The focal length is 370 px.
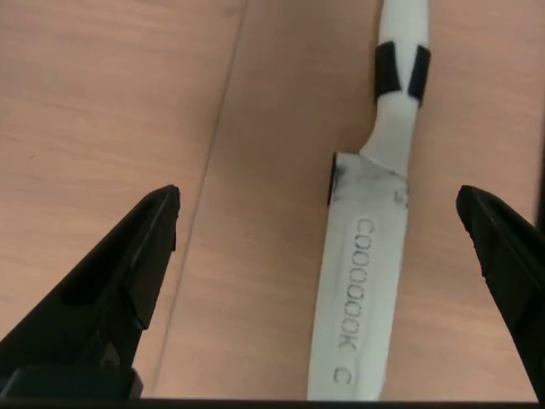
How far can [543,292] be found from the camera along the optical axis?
81 millimetres

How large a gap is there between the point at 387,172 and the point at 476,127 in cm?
7.1

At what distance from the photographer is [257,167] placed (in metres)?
0.23

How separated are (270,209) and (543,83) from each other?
7.54 inches

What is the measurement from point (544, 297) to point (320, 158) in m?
0.16

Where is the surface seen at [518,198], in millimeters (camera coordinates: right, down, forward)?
(149, -4, 217)

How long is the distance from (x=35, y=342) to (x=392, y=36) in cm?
22.5

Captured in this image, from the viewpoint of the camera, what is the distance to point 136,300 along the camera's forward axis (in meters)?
0.09

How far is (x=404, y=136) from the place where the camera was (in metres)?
0.21

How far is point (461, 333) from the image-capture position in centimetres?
20.8

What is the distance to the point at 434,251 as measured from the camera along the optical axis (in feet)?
0.70

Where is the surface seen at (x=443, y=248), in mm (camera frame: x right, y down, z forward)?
(101, 26, 214)

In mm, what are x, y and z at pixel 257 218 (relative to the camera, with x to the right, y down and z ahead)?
(-9, 8, 221)

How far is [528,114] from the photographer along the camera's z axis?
0.736 feet

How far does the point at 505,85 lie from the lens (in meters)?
0.23

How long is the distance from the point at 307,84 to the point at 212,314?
0.15 m

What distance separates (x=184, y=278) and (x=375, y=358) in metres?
0.11

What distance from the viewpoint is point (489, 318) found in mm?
209
